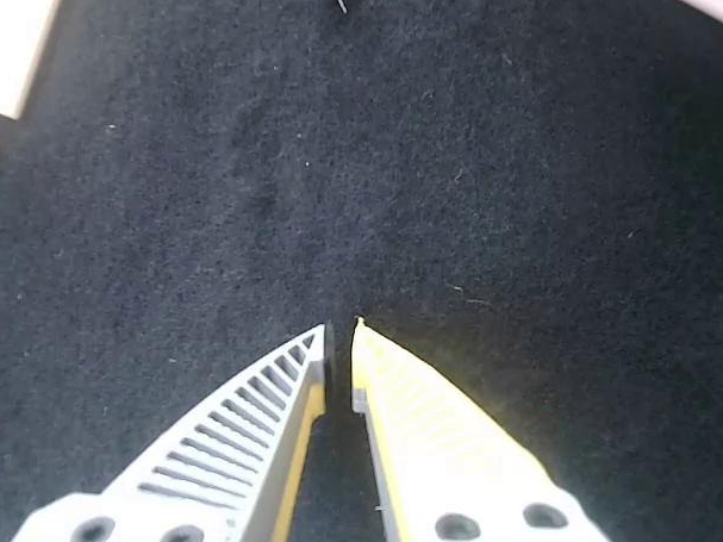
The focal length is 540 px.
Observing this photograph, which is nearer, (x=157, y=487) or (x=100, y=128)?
(x=157, y=487)

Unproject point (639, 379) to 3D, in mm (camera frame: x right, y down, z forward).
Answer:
(71, 28, 140)

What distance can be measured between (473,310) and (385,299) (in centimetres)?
2.3

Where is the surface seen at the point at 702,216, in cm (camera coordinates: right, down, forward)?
(8.9, -1.4, 14.2)

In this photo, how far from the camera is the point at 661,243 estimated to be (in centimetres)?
14.2

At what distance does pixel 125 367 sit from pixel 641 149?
149mm

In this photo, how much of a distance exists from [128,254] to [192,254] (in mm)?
18

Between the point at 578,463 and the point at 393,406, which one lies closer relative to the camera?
the point at 393,406

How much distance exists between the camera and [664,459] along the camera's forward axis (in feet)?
0.455

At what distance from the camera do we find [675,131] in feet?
0.471

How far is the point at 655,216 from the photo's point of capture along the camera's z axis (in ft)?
0.467

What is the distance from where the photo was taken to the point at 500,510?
75 mm

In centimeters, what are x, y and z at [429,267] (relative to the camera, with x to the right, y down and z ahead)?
(1.8, -0.1, 14.4)

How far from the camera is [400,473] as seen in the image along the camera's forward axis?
0.083 metres

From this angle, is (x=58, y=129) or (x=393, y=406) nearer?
(x=393, y=406)

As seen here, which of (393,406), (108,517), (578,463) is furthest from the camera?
(578,463)

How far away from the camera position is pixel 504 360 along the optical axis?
142mm

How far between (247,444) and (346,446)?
51mm

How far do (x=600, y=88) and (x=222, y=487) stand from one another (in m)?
0.133

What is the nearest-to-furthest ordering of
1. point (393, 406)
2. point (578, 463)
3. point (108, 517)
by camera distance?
point (108, 517) < point (393, 406) < point (578, 463)

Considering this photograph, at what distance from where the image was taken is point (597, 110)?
145mm

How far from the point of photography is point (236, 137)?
5.86 inches

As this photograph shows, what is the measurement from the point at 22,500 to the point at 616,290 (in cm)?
16.7
